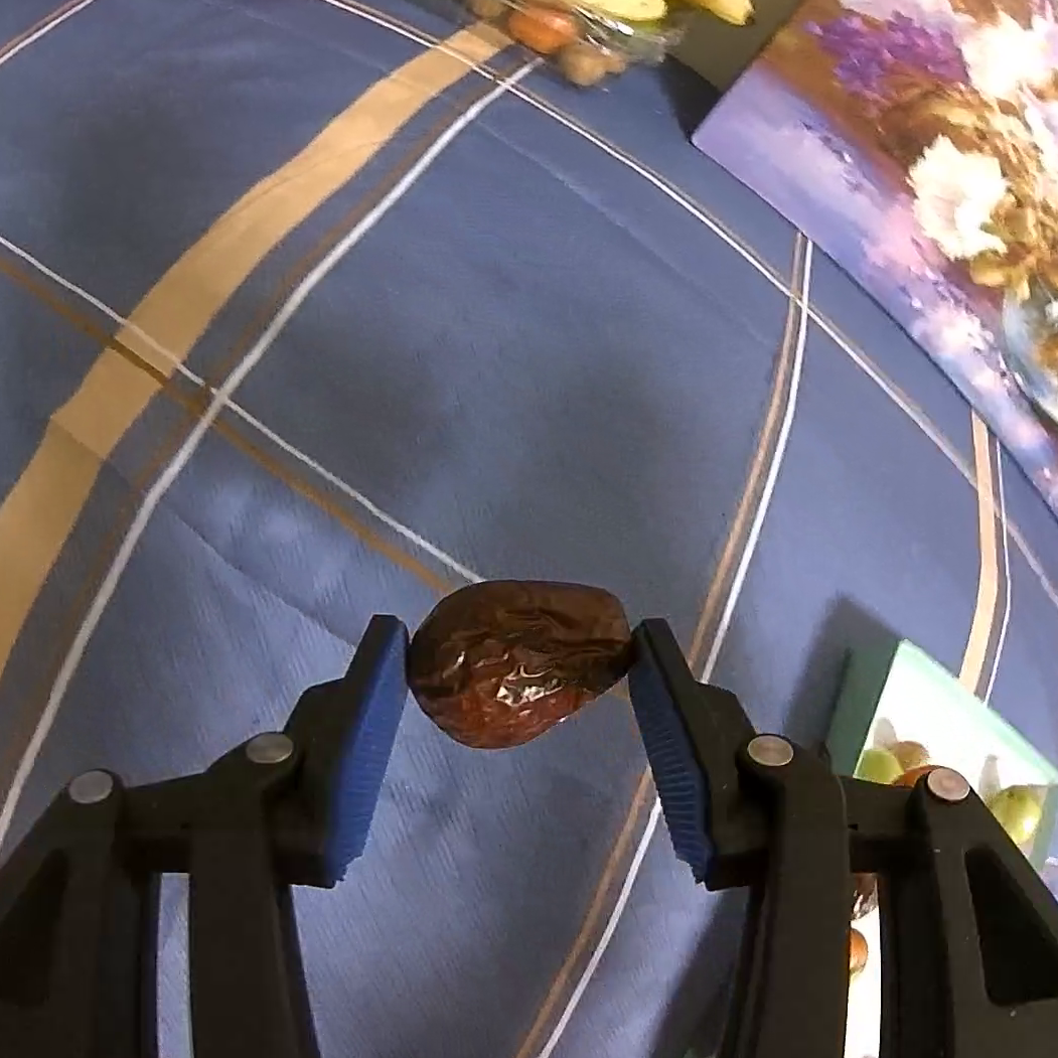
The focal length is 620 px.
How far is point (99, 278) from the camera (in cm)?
17.5
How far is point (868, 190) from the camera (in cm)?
30.1
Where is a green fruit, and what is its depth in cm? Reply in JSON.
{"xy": [879, 765], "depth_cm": 20.1}
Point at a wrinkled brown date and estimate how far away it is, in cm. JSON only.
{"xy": [503, 661], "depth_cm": 10.5}
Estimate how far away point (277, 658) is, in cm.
16.7
